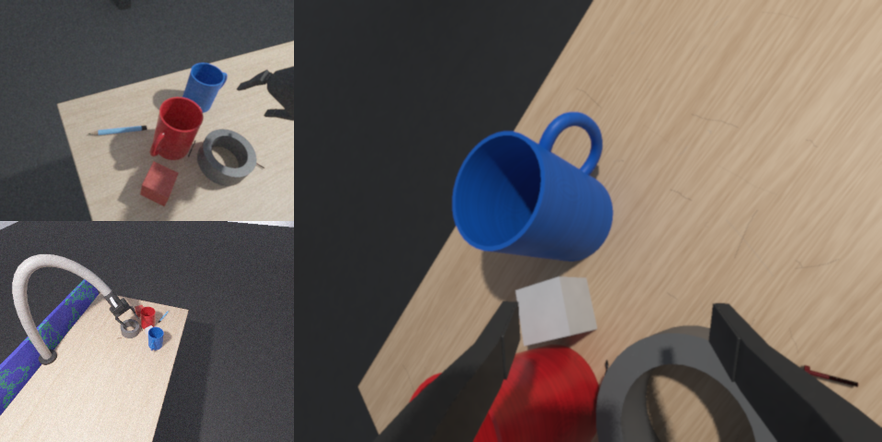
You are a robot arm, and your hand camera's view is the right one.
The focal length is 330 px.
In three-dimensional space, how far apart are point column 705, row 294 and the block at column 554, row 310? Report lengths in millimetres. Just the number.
111

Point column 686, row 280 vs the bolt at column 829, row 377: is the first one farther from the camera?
yes

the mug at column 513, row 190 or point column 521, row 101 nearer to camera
mug at column 513, row 190

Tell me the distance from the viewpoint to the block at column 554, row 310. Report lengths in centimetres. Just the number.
25.0

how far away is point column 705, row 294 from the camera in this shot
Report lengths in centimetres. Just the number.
24.2

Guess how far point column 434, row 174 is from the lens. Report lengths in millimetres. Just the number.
1659

